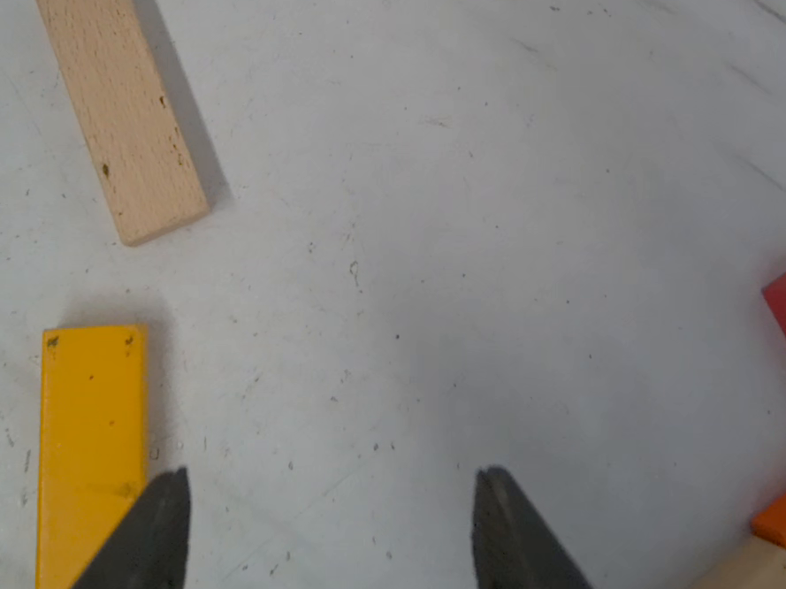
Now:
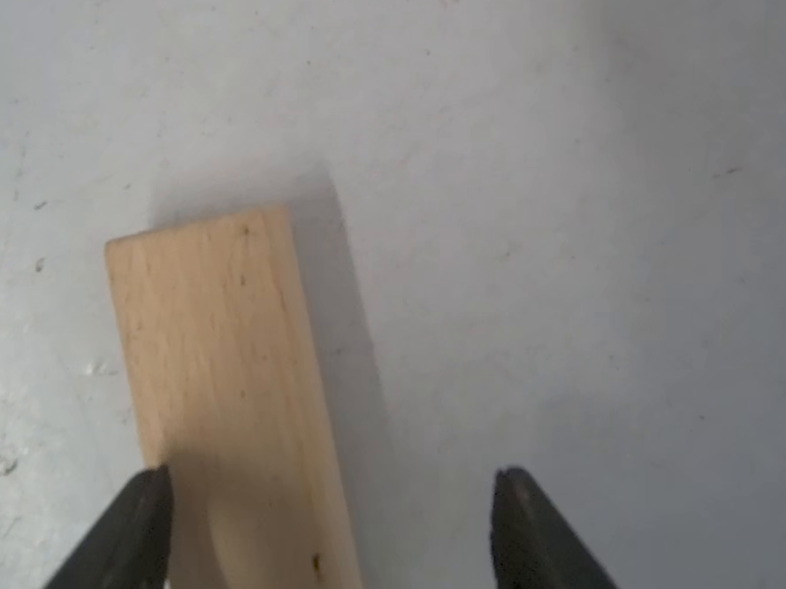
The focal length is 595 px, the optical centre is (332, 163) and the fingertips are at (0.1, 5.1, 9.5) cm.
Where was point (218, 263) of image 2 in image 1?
out of view
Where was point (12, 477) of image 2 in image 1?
out of view
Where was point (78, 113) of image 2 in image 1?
out of view
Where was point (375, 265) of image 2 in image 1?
[169, 3]
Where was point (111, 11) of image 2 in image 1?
out of view
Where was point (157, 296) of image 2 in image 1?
out of view
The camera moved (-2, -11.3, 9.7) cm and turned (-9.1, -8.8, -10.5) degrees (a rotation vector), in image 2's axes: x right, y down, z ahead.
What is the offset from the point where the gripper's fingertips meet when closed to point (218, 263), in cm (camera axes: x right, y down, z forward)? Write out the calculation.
Same point in image 1: out of view, so can't triangulate
Depth by eye ≈ 9.9 cm
Right of the camera ≈ -1.9 cm
Down from the camera ≈ 1.5 cm
Offset = (right, down, depth) − fingertips = (-1.9, 1.5, 9.9) − (0.1, 5.1, 9.5) = (-2.0, -3.6, 0.4) cm
Between the fingers? no
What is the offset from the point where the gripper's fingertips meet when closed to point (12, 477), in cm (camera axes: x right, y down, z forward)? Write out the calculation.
Same point in image 1: out of view, so can't triangulate
Depth by eye ≈ 10.8 cm
Right of the camera ≈ -5.8 cm
Down from the camera ≈ 5.3 cm
Offset = (right, down, depth) − fingertips = (-5.8, 5.3, 10.8) − (0.1, 5.1, 9.5) = (-5.9, 0.2, 1.3) cm
Between the fingers? no
